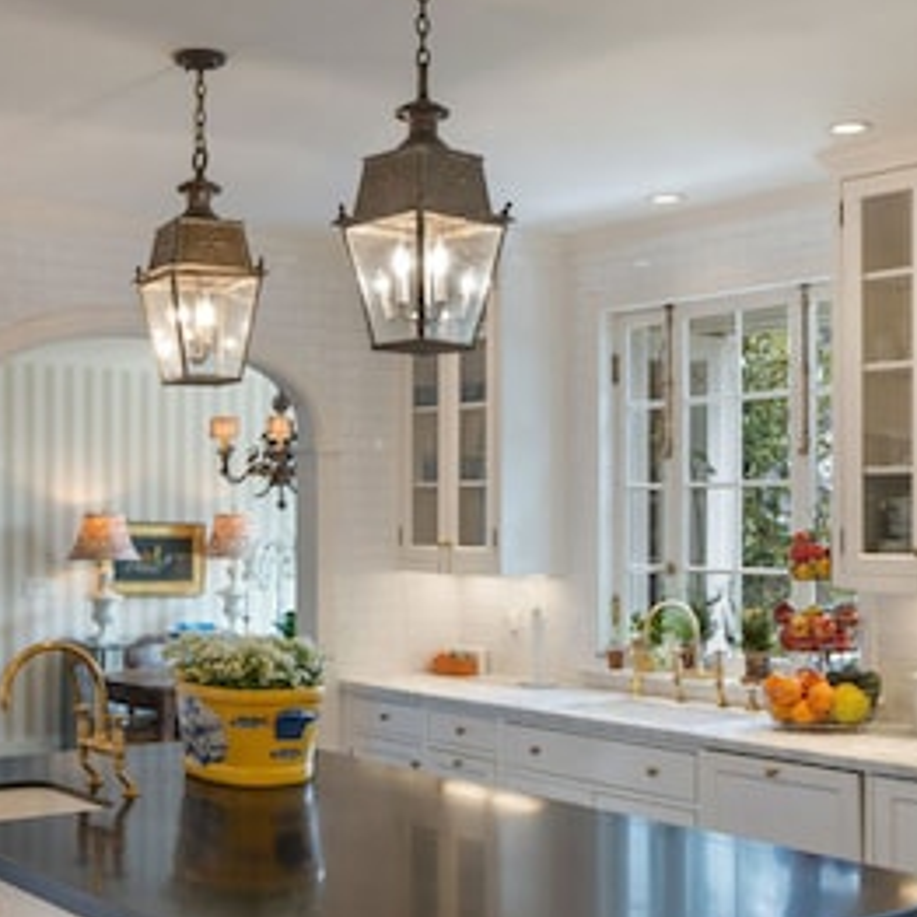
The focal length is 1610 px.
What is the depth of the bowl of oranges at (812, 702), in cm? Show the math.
Opposite edges: (763, 697), (876, 697)
Actual span ≈ 35.2 cm
Span in pixels = 876 - 763 = 113 px
Depth = focal length * actual span / span in pixels = 1610 * 35.2 / 113 = 501.5 cm
